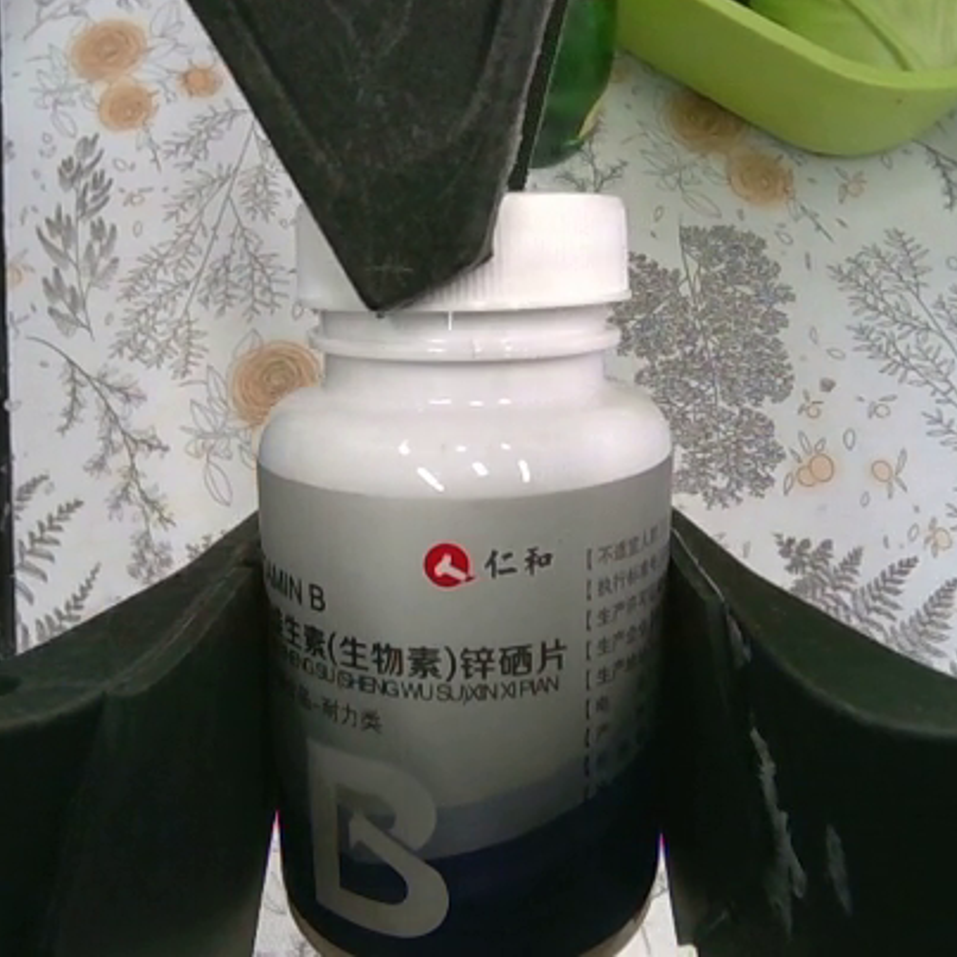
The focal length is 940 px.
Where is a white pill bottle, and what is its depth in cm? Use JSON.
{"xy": [466, 487], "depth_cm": 9.3}
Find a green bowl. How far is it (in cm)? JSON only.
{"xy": [825, 103], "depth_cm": 38.2}
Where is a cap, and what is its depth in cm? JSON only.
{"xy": [561, 243], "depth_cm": 9.9}
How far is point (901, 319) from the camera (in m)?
0.400
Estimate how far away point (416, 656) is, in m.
0.096
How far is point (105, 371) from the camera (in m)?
0.402
